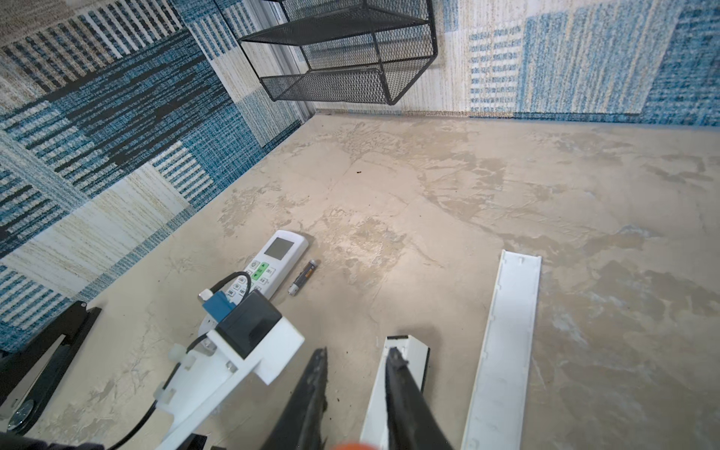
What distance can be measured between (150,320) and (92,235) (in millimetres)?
268

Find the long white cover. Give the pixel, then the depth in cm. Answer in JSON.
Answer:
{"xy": [503, 351], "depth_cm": 18.2}

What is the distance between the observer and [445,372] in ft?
0.613

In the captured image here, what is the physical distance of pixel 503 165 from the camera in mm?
303

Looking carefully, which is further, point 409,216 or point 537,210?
point 409,216

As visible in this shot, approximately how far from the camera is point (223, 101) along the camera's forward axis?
0.564m

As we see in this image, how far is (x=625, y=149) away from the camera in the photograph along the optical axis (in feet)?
0.854

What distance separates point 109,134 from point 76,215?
147 mm

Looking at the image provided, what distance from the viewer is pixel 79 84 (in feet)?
1.355

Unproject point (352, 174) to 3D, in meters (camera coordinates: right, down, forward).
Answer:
(-0.006, -0.070, 0.402)

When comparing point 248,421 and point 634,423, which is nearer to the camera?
point 634,423

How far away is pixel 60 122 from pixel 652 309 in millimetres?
748

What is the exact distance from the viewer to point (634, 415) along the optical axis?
0.143m

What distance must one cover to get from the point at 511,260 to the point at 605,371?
88 millimetres

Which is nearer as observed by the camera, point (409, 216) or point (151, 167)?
point (409, 216)

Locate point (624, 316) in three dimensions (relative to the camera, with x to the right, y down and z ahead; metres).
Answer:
(0.184, 0.061, 0.173)

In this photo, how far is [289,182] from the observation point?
45.7 cm

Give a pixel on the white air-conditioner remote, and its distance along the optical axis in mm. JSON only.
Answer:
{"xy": [278, 259], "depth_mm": 306}

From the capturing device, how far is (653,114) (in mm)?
290
